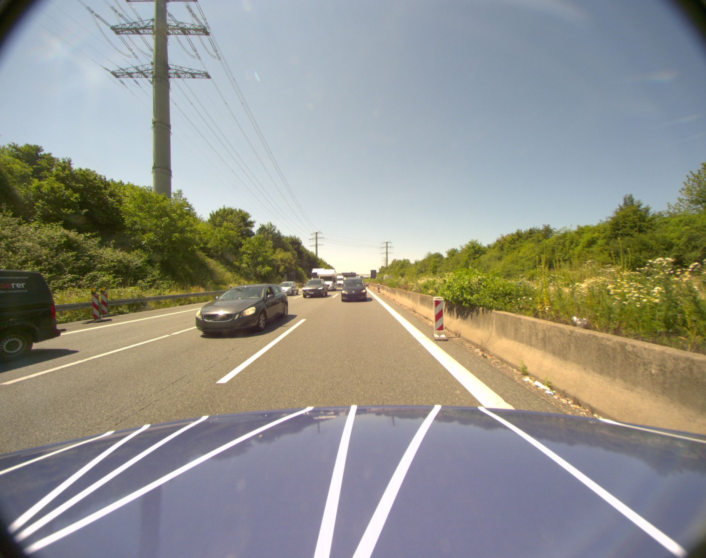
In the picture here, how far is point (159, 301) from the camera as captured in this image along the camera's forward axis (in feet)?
53.2

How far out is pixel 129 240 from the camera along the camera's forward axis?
2323 cm

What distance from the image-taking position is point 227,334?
22.2ft

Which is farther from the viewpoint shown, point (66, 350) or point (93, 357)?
point (66, 350)

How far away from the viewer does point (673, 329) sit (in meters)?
2.76

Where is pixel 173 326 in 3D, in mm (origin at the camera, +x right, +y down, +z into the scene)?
(-7055, 1739, 9671)

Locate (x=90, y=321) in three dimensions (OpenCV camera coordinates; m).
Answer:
(-12.38, 1.87, 11.62)

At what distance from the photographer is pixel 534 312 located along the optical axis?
441 centimetres

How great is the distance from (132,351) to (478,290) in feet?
28.5

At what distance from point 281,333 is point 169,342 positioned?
309 cm

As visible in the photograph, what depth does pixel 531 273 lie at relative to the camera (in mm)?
34590

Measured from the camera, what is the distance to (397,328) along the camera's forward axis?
8.15 meters

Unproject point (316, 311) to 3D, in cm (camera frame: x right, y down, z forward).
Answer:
(-200, 157, 1299)

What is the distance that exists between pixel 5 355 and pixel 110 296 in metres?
10.1

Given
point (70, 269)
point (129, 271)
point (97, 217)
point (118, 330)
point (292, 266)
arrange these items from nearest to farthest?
point (118, 330)
point (70, 269)
point (129, 271)
point (97, 217)
point (292, 266)

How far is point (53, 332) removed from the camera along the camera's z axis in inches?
229

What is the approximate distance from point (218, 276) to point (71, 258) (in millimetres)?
15662

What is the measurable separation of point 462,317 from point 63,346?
11070 mm

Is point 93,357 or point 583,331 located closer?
point 583,331

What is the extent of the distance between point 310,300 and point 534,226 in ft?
144

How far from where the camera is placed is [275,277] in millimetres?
53406

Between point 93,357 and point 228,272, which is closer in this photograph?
point 93,357

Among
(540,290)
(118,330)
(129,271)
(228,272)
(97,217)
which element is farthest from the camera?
(228,272)
